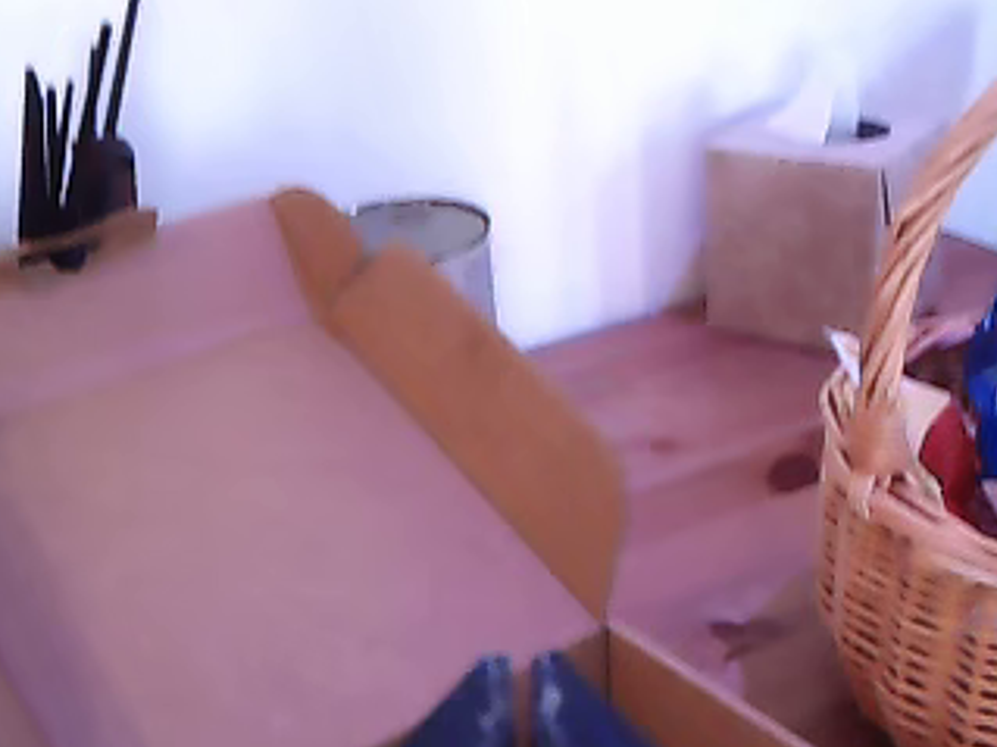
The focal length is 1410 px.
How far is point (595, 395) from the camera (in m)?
0.819
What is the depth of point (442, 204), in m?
0.795
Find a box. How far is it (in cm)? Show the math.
Location: (801, 210)
Endpoints: (810, 342), (821, 142)
Span in pixels = √((821 - 810)² + (342 - 142)²) = 200 px
Actual span ≈ 12.0 cm
Distance from the camera = focal length · actual span / span in pixels = 1410 · 12.0 / 200 = 84.6 cm
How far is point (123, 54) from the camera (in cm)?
68.9
